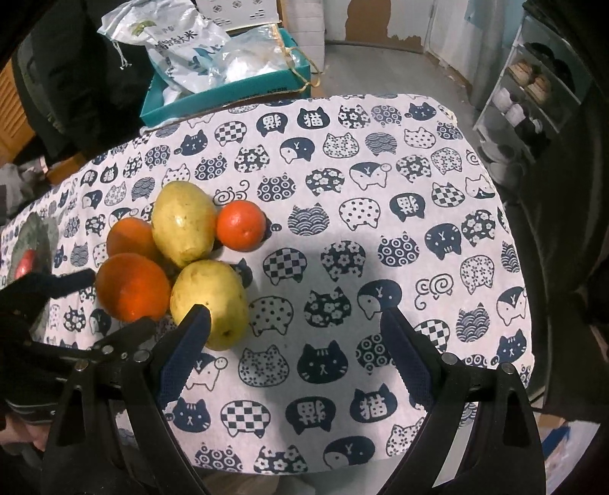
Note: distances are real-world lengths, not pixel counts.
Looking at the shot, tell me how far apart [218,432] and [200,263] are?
142 millimetres

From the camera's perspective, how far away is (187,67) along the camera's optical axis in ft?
1.169

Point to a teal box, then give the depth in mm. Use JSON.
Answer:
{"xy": [228, 95], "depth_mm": 362}

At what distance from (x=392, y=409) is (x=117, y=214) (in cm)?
36.6

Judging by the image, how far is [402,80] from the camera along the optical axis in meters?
0.889

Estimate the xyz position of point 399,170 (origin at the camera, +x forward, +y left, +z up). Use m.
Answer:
(0.233, -0.116, 0.084)

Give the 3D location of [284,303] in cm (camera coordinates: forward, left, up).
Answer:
(20.1, 0.8, -5.0)

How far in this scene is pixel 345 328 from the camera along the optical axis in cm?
18.7

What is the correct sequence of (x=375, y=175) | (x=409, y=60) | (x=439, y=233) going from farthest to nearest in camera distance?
(x=409, y=60)
(x=375, y=175)
(x=439, y=233)

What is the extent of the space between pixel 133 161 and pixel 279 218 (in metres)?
0.238

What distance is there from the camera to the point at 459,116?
2.565ft

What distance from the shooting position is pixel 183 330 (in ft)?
0.285

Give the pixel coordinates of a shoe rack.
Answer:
(529, 88)

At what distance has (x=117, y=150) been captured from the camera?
0.870 feet

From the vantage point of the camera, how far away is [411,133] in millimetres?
243

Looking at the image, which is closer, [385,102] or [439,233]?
[439,233]

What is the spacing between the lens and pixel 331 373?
170mm

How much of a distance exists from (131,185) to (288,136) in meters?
0.219

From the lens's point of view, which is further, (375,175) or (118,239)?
(375,175)
